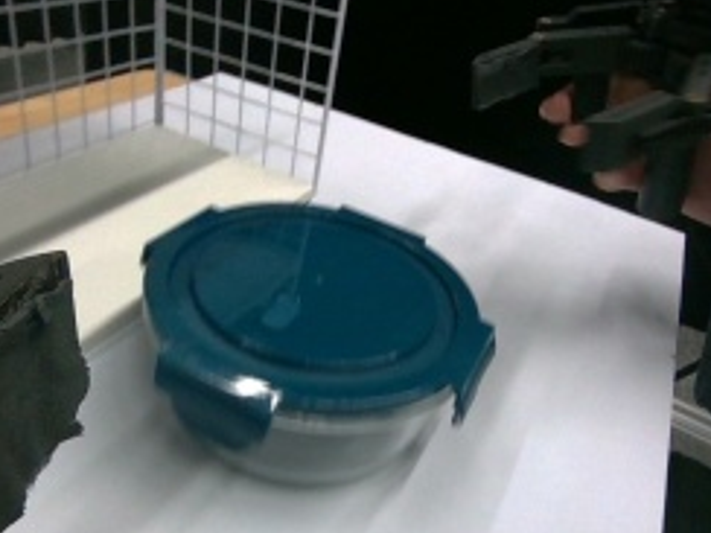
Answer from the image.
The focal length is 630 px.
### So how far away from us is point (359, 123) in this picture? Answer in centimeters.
64.5

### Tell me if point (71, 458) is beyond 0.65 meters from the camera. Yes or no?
no

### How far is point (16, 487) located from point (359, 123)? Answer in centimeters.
59.9

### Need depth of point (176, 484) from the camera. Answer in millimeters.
261

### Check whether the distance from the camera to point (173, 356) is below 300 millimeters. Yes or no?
yes

